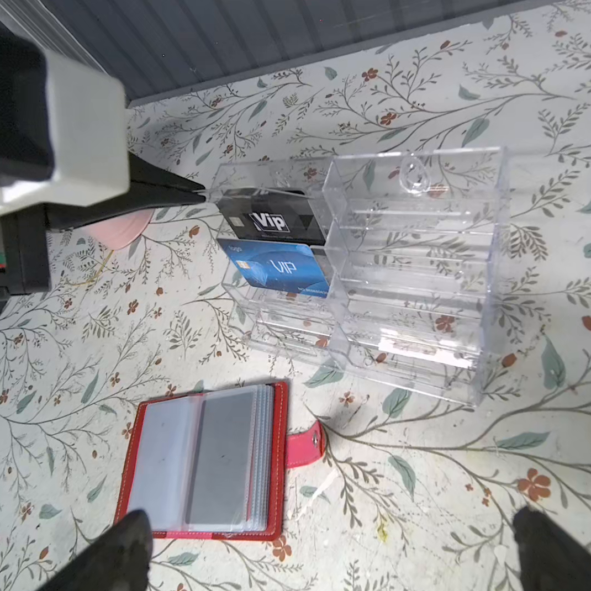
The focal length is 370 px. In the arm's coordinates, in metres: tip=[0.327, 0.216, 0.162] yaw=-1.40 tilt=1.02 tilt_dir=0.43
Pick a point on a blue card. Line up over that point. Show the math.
Blue card: pixel (280, 267)
Going straight down, the gripper lands at: (440, 539)
Error right in the picture ≈ -0.083 m
Error up in the picture ≈ 0.160 m
Picture right, in the arm's axes = (cos(yaw), sin(yaw)) = (cos(-1.40), sin(-1.40)) = (0.170, -0.985)
Picture up, in the arm's axes = (-sin(yaw), cos(yaw)) = (0.985, 0.170)
Move = error right × picture right + error up × picture up = -0.083 × (0.170, -0.985) + 0.160 × (0.985, 0.170) = (0.143, 0.109) m
Goal = tip + move = (0.327, 0.216) + (0.143, 0.109) = (0.470, 0.325) m
Distance to move = √(0.143² + 0.109²) = 0.180 m
Already lined up (within 0.02 m)? 0.180 ≥ 0.02, so no
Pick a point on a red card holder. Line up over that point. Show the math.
Red card holder: pixel (276, 481)
Going straight down, the gripper lands at: (440, 539)
Error right in the picture ≈ -0.109 m
Error up in the picture ≈ 0.034 m
Picture right, in the arm's axes = (cos(yaw), sin(yaw)) = (cos(-1.40), sin(-1.40)) = (0.170, -0.985)
Picture up, in the arm's axes = (-sin(yaw), cos(yaw)) = (0.985, 0.170)
Move = error right × picture right + error up × picture up = -0.109 × (0.170, -0.985) + 0.034 × (0.985, 0.170) = (0.015, 0.113) m
Goal = tip + move = (0.327, 0.216) + (0.015, 0.113) = (0.342, 0.329) m
Distance to move = √(0.015² + 0.113²) = 0.114 m
Already lined up (within 0.02 m)? 0.114 ≥ 0.02, so no
